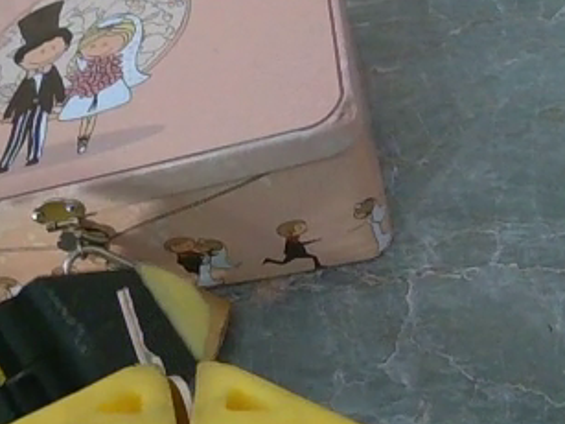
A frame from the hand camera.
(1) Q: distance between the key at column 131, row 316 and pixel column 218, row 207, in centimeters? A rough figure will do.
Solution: 8 cm
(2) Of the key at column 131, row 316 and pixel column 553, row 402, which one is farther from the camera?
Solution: Pixel column 553, row 402
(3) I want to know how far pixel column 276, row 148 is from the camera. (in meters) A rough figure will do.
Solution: 0.26 m
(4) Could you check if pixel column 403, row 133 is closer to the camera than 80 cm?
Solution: Yes
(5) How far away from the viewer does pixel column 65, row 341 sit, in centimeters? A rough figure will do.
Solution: 20 cm
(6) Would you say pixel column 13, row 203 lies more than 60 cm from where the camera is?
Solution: No
